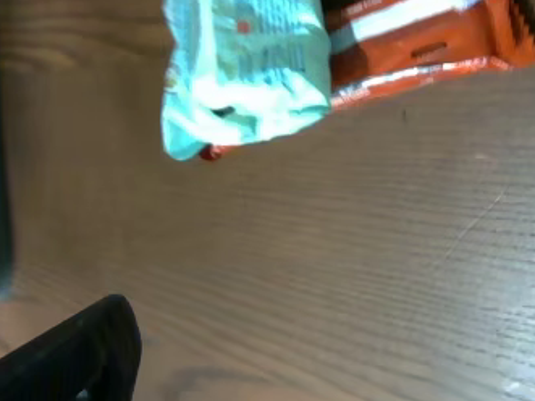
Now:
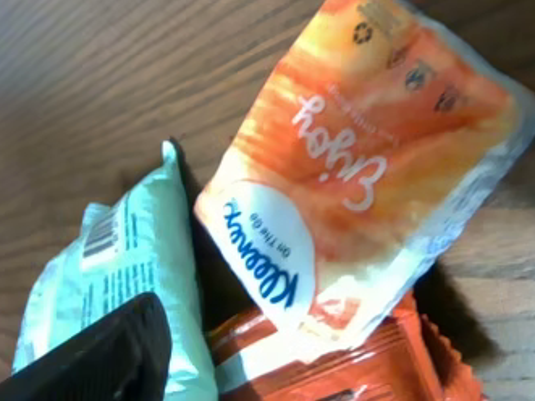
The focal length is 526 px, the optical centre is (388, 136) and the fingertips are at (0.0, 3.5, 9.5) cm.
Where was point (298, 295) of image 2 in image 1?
out of view
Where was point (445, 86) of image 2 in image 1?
out of view
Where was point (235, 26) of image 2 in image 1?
out of view
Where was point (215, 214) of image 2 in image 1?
out of view
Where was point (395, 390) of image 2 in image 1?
[477, 45]
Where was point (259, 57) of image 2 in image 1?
out of view
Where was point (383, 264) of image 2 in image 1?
out of view
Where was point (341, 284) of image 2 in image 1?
out of view
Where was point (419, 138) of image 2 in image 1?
out of view
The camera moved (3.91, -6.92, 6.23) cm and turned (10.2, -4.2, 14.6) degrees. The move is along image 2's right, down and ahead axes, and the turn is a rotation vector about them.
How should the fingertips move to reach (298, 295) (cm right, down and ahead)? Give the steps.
In image 1: out of view, so can't triangulate
Estimated depth ~ 11.0 cm
Right of the camera = (x - centre x) * depth / focal length = (298 - 388) * 11.0 / 526 = -1.9 cm
Down from the camera = (y - centre y) * depth / focal length = (295 - 136) * 11.0 / 526 = 3.3 cm
From the fingertips = (right, down, depth) - fingertips = (-1.9, 3.3, 11.0) - (0.0, 3.5, 9.5) = (-1.9, -0.2, 1.5) cm
Between the fingers? maybe
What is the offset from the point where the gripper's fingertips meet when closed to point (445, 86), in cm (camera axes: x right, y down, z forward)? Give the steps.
In image 1: out of view, so can't triangulate
Estimated depth ~ 9.9 cm
Right of the camera = (x - centre x) * depth / focal length = (445 - 388) * 9.9 / 526 = 1.1 cm
Down from the camera = (y - centre y) * depth / focal length = (86 - 136) * 9.9 / 526 = -0.9 cm
From the fingertips = (right, down, depth) - fingertips = (1.1, -0.9, 9.9) - (0.0, 3.5, 9.5) = (1.1, -4.4, 0.4) cm
Between the fingers? no
